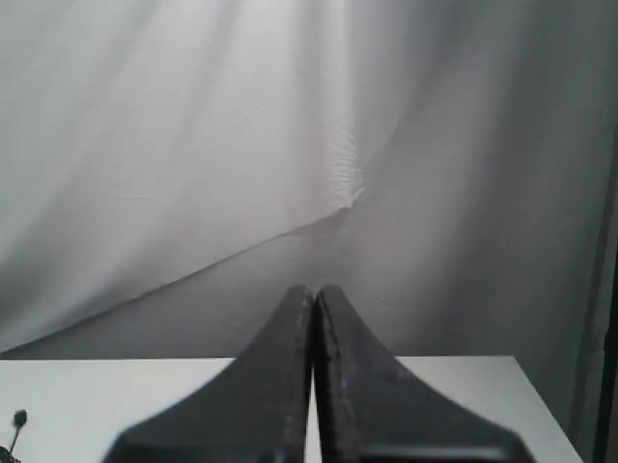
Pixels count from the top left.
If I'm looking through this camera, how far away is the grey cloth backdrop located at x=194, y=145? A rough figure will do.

Measured from the camera, the grey cloth backdrop located at x=194, y=145 is 87 cm away.

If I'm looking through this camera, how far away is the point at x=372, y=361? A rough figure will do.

Measured from the camera, the point at x=372, y=361 is 8 cm away.

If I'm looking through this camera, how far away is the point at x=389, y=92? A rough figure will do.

Measured from the camera, the point at x=389, y=92 is 85 cm away.

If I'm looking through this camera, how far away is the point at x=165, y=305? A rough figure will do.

Measured from the camera, the point at x=165, y=305 is 98 cm away.

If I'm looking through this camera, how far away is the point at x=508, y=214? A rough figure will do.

Measured from the camera, the point at x=508, y=214 is 92 cm away.

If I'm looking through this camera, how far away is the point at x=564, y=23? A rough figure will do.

Measured from the camera, the point at x=564, y=23 is 82 cm away.

